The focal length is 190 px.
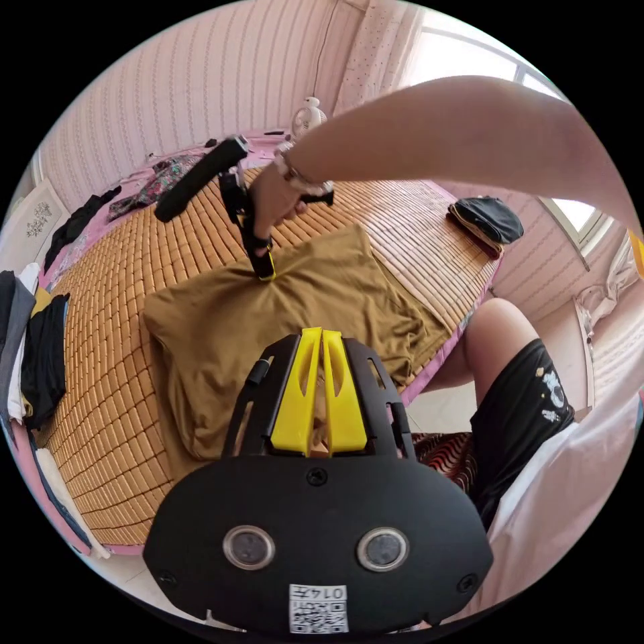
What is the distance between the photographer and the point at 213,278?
27.0 cm

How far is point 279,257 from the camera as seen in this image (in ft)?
0.989

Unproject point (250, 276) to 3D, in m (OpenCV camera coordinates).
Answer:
(-0.116, -0.083, 0.280)

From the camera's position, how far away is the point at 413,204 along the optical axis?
0.523 meters

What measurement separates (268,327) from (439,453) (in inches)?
16.67

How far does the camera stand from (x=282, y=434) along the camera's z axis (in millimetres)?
63

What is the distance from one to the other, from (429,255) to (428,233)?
111mm

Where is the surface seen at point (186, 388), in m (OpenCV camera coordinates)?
(-0.165, 0.073, 0.184)

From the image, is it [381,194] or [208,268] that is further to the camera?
[381,194]

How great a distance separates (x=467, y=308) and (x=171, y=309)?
559 millimetres

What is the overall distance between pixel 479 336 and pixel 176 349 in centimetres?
52.7

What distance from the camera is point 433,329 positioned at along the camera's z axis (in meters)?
0.291

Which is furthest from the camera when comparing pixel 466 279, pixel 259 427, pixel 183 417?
pixel 466 279

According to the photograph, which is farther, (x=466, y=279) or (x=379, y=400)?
(x=466, y=279)

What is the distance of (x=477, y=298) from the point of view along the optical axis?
14.89 inches

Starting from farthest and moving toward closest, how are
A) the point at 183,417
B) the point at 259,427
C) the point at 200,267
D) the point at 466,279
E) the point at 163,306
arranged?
the point at 466,279 → the point at 200,267 → the point at 163,306 → the point at 183,417 → the point at 259,427

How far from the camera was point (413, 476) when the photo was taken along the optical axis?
0.043 meters

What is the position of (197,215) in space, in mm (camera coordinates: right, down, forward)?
(-312, -279, 354)

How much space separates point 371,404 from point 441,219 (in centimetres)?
71.7

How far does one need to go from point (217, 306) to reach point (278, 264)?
0.118m

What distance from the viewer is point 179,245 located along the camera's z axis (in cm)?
30.4

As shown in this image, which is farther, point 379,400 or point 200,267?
point 200,267

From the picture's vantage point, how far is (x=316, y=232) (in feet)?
1.197
